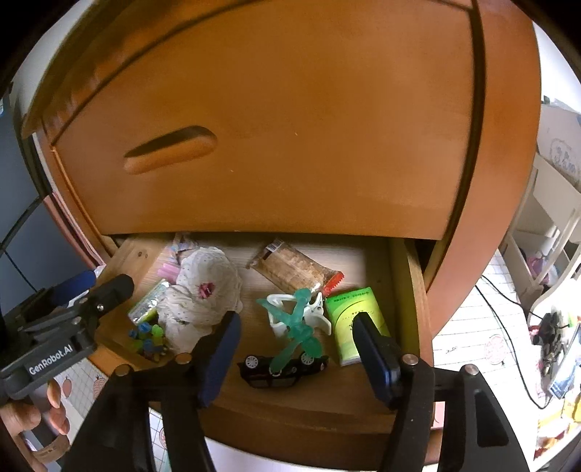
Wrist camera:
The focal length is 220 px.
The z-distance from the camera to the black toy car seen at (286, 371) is 15.4 cm.
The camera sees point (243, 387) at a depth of 16.5 cm.
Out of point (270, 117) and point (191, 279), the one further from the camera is point (191, 279).
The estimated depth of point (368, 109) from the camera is 8.5 cm.
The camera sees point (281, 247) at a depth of 25.6 cm.
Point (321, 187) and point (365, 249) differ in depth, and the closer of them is point (321, 187).
